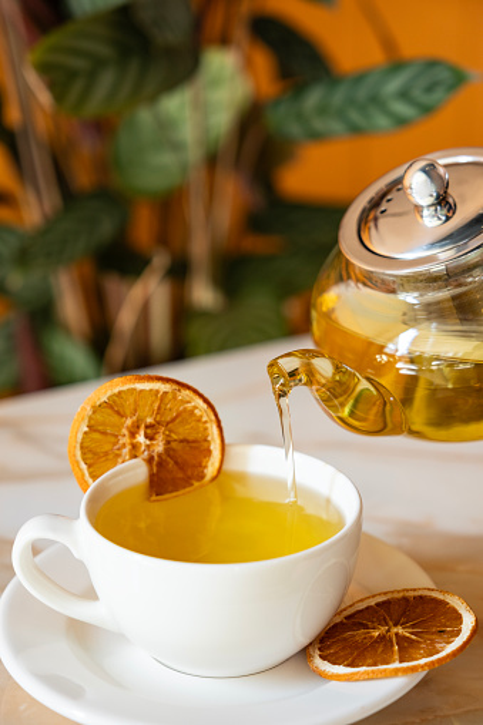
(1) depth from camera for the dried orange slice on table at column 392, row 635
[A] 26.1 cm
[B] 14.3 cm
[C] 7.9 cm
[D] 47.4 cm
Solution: D
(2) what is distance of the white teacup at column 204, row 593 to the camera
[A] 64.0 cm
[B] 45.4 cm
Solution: B
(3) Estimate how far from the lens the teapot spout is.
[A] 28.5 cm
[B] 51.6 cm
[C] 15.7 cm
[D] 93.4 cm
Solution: B
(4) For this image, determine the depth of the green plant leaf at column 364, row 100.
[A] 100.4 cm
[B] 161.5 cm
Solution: A
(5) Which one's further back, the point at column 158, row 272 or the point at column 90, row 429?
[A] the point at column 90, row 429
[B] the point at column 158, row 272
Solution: B
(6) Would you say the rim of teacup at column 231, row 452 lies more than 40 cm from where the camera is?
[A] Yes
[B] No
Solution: A
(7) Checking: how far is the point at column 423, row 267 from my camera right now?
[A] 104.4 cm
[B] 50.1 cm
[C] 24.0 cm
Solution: B
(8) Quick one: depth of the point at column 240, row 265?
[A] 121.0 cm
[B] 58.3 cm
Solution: A
